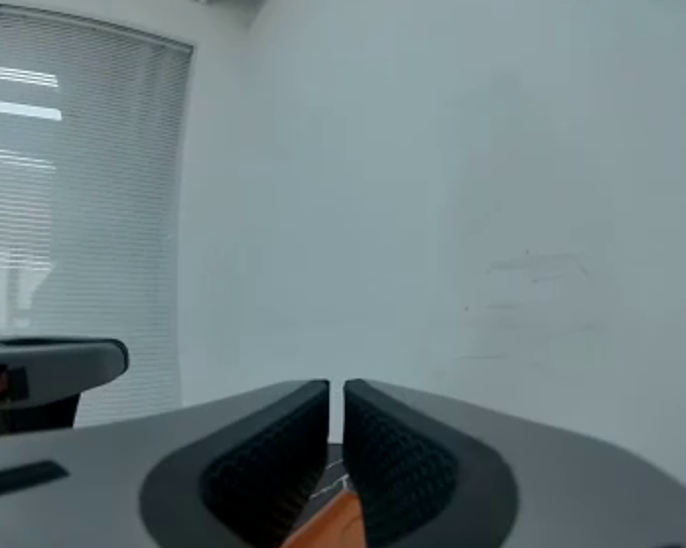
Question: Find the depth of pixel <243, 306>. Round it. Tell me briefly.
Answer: The distance from the camera to pixel <243, 306> is 49 inches.

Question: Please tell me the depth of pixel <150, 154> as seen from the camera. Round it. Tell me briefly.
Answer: The picture puts pixel <150, 154> at a depth of 43 inches.

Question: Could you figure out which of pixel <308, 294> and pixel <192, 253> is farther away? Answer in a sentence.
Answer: From the camera's viewpoint, the farther of pixel <308, 294> and pixel <192, 253> is pixel <192, 253>.

